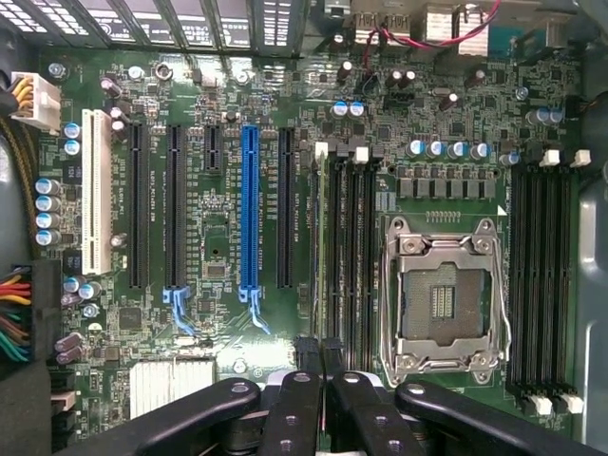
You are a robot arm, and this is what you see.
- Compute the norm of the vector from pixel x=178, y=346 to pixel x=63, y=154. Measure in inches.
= 4.9
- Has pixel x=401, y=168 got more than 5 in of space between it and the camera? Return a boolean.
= true
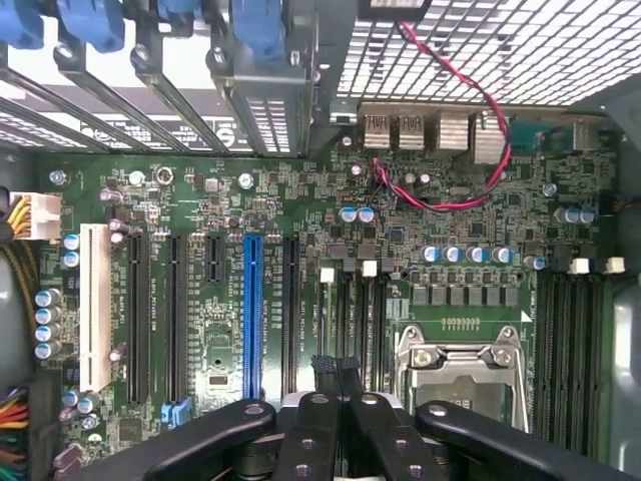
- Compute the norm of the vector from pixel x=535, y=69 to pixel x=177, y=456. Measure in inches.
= 6.6
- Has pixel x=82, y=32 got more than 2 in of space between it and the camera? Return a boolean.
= true
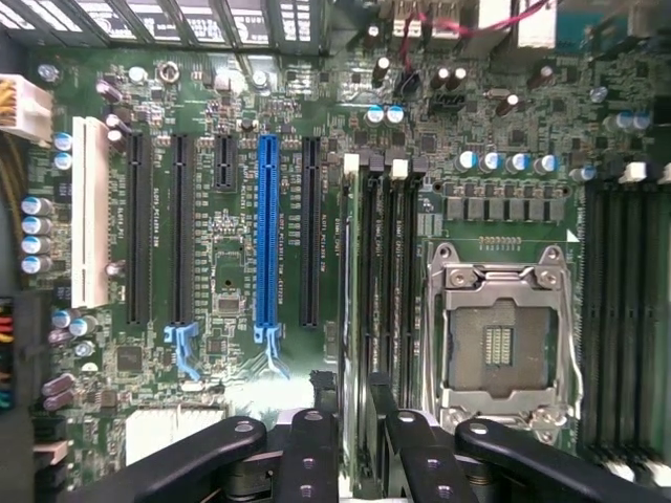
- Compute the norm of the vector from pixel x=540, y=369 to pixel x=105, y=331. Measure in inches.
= 8.6
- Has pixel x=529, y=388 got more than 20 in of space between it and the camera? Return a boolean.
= false
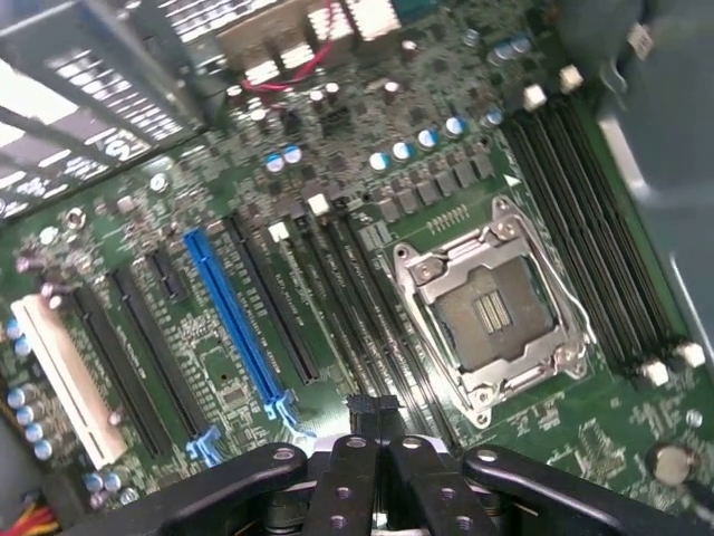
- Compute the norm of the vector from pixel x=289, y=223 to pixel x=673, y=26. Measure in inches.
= 6.9
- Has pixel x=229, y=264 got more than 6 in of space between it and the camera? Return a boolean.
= true
